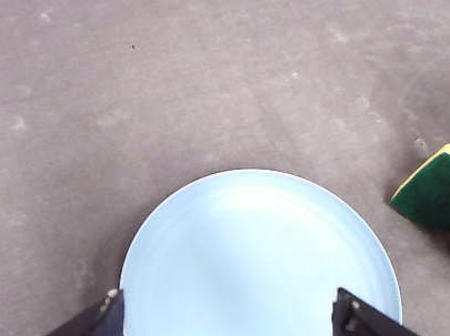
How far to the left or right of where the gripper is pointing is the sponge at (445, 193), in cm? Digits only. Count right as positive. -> 16.5
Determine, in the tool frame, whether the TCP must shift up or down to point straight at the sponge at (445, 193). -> down
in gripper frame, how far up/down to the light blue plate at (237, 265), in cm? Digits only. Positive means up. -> -10.8
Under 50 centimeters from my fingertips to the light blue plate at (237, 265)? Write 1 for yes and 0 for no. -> 1
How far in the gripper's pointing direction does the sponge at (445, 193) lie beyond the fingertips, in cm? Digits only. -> 25.2
